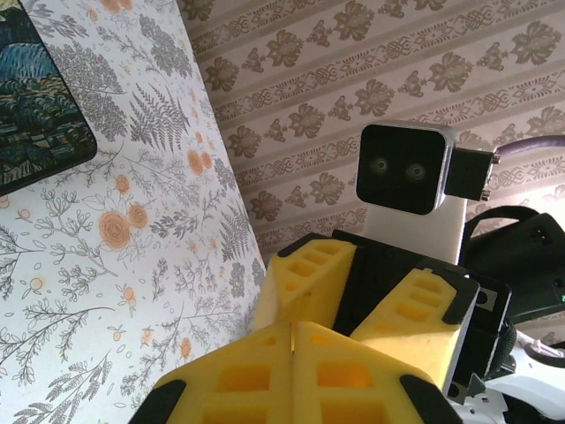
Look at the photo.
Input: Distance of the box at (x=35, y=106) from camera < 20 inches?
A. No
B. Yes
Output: B. Yes
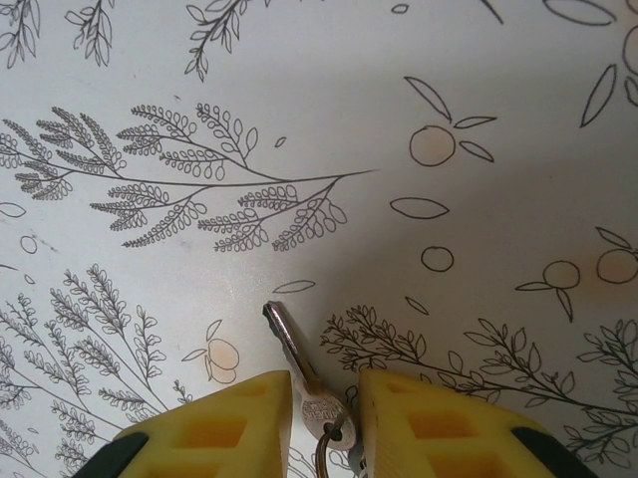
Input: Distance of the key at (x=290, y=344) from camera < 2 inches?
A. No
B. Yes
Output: A. No
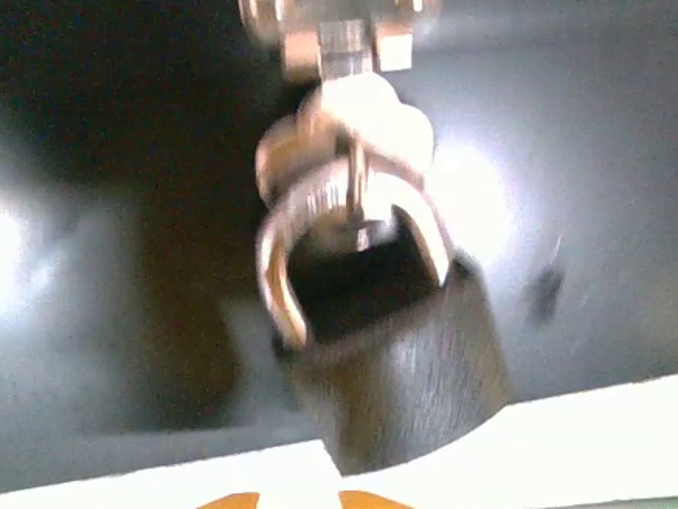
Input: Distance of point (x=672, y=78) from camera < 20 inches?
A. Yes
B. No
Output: A. Yes
